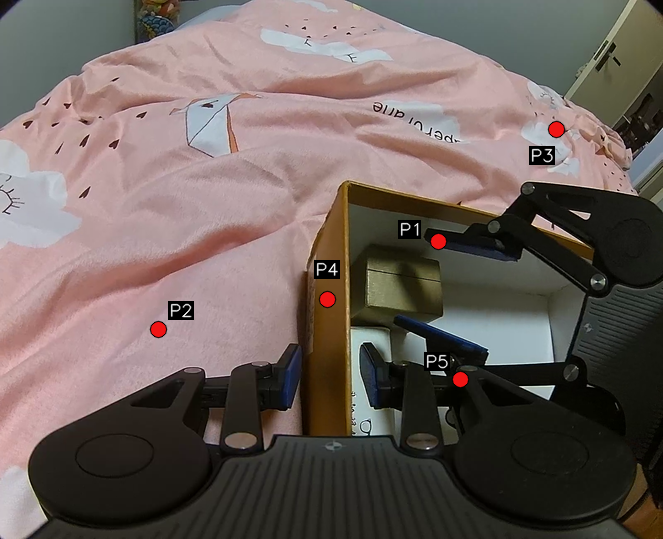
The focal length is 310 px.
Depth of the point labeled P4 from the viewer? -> approx. 6.3in
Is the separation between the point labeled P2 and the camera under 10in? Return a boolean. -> true
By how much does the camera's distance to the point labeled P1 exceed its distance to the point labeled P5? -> approx. 3.2in
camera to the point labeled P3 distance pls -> approx. 21.2in
